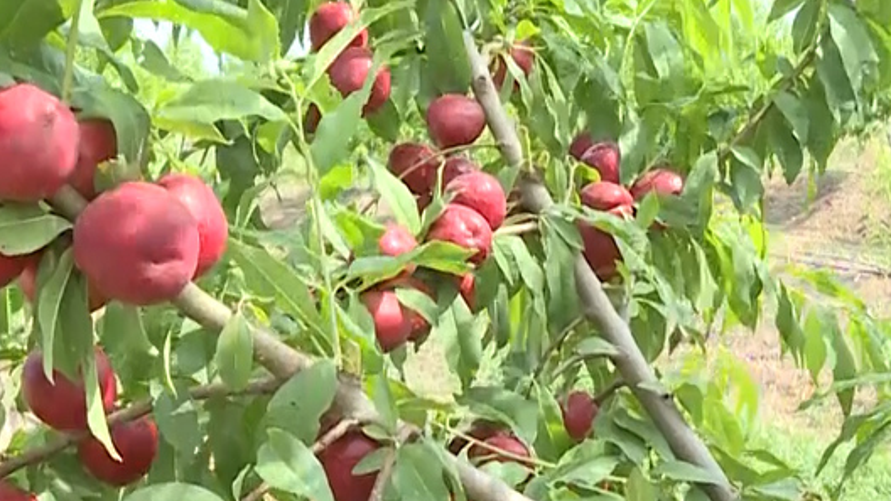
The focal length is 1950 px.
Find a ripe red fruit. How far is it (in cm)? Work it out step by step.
Position in the image: (137, 243)
Edge pixels: (75, 221), (196, 265)
Span in pixels = √((196 - 75)² + (265 - 221)²) = 129 px
Real span ≈ 6.0 cm
Depth = focal length × real span / span in pixels = 1950 × 6.0 / 129 = 90.7 cm
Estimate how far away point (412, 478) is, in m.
1.02
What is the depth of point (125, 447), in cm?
113.2
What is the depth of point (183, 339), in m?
1.18
